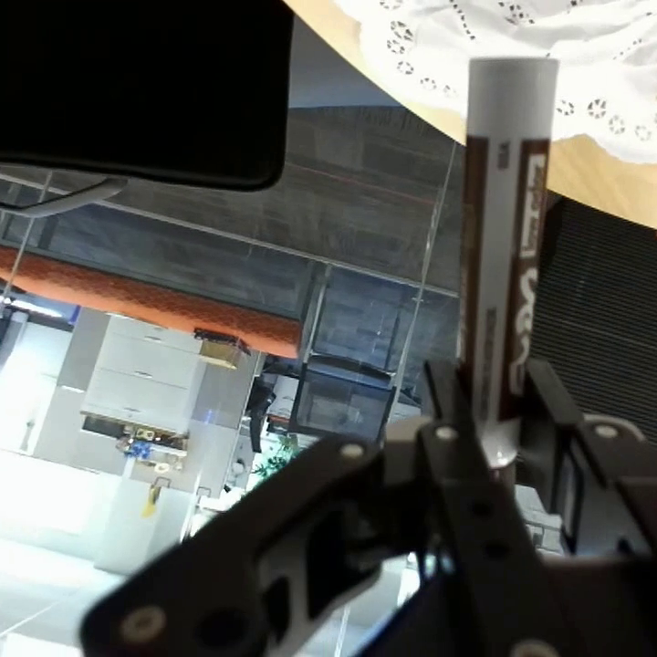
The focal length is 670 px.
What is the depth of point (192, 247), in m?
4.336
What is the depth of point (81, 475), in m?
5.502
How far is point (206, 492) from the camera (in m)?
5.455
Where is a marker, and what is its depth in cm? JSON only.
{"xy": [514, 83], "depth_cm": 12.6}
